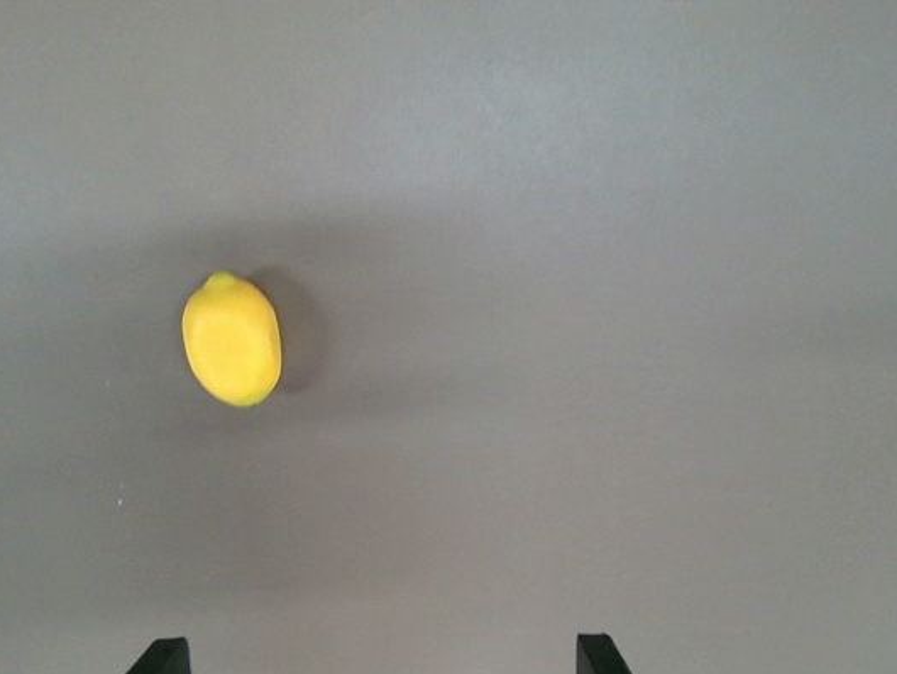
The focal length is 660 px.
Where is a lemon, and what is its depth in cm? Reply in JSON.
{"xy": [229, 320], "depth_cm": 42.1}
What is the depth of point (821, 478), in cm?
52.9
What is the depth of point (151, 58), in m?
0.414
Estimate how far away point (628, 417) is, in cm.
50.6
